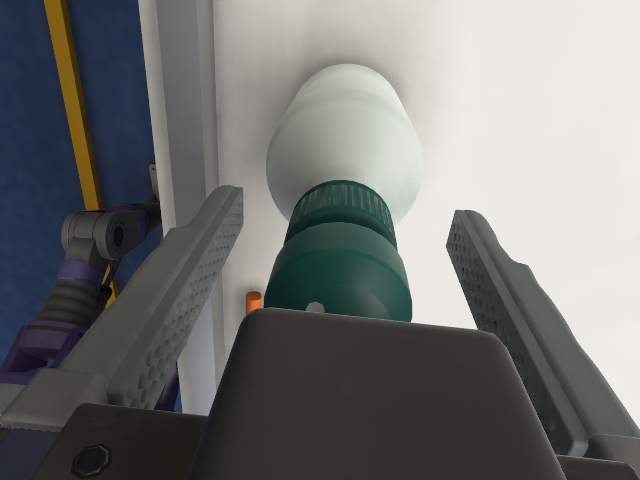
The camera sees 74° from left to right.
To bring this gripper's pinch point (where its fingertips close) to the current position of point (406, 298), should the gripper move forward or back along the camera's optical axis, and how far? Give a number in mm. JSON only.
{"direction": "back", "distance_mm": 76}

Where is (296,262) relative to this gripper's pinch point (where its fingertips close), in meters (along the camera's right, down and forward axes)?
(-0.015, 0.014, -0.078)

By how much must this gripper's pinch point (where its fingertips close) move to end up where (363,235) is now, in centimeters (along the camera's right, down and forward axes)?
(-0.1, 0.8, -7.2)

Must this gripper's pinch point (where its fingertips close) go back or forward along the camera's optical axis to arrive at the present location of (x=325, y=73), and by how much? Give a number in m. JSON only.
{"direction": "forward", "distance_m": 0.048}

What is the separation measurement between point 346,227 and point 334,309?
0.068 ft

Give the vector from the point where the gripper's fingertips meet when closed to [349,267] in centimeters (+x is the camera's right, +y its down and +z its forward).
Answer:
(-0.4, 1.5, -8.0)

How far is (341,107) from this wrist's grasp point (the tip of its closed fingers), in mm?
41

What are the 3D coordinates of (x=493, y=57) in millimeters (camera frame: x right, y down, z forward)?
(96, -101, 236)

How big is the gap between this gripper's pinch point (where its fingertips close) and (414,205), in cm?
12.5

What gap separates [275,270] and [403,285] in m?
0.03

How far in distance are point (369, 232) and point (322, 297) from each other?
21 millimetres

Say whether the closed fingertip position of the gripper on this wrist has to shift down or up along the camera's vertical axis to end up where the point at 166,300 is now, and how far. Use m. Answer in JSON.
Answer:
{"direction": "down", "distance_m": 0.023}

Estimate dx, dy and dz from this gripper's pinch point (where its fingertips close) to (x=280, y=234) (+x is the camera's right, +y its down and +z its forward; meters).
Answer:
(-0.038, 0.005, 0.130)

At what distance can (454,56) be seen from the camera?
237mm

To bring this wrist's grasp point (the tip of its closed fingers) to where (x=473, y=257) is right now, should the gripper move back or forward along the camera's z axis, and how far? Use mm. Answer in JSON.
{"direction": "back", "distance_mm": 31}

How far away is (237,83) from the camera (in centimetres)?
25.2

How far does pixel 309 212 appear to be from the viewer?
113mm

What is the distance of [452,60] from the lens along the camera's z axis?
23.8cm

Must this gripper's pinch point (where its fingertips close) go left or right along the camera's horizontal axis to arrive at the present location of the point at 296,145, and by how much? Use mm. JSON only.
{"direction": "left", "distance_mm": 19}

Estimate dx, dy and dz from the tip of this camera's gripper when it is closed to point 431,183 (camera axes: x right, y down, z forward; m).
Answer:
(0.061, -0.027, 0.105)
